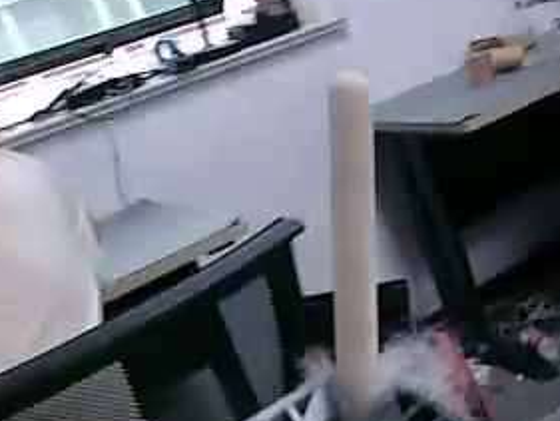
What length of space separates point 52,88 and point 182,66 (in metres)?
0.33

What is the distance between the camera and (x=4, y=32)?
2344 millimetres

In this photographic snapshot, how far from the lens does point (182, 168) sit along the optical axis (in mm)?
2398

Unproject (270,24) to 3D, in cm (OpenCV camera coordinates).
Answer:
(-2.7, -51.9, 255.8)

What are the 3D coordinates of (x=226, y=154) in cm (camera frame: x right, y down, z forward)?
(-14.2, -14.9, 244.4)

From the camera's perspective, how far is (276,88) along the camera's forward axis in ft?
8.14

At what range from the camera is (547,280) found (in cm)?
241.8

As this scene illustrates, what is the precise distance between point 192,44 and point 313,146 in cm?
42.8

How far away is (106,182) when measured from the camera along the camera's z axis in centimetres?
233.1

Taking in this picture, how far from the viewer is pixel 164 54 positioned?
247.5 centimetres

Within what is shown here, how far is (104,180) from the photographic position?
2.33 m

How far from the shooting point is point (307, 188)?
8.380ft

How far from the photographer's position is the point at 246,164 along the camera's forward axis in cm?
246.7

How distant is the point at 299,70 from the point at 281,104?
0.353 feet

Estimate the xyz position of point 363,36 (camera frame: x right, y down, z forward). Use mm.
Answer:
(239, -496, 2580)
